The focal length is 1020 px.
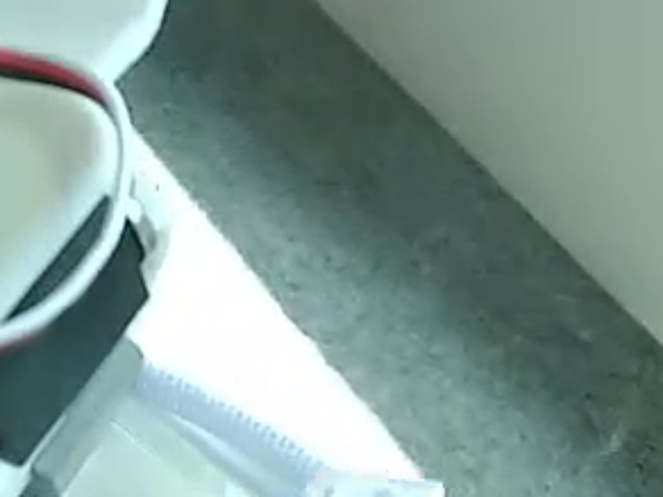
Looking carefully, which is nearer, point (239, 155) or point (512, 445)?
point (512, 445)

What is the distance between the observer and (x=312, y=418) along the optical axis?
42.1cm

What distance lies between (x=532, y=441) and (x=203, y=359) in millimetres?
149

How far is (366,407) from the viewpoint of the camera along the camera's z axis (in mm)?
434

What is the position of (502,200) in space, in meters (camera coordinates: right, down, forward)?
(0.096, -0.027, 0.571)

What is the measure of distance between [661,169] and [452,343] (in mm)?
133

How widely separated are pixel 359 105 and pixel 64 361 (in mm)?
477

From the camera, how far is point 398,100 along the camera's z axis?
615 mm

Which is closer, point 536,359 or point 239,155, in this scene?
point 536,359

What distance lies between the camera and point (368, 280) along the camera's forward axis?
493mm

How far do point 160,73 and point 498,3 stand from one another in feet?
0.603

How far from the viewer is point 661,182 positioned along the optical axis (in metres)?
0.492

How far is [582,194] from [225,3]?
0.252 m

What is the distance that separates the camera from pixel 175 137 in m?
0.534

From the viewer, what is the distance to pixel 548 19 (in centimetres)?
52.1

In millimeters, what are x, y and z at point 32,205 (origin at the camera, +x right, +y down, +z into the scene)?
(-35, -5, 127)

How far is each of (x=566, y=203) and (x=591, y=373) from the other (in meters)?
0.102

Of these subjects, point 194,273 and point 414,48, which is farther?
point 414,48

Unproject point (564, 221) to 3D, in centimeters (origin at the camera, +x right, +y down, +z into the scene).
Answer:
(12.6, -1.5, 54.8)

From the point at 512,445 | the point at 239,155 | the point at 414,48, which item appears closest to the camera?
the point at 512,445

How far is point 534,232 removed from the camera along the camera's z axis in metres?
0.557

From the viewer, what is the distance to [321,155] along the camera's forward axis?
1.824ft

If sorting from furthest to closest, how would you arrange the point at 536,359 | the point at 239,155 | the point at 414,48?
1. the point at 414,48
2. the point at 239,155
3. the point at 536,359
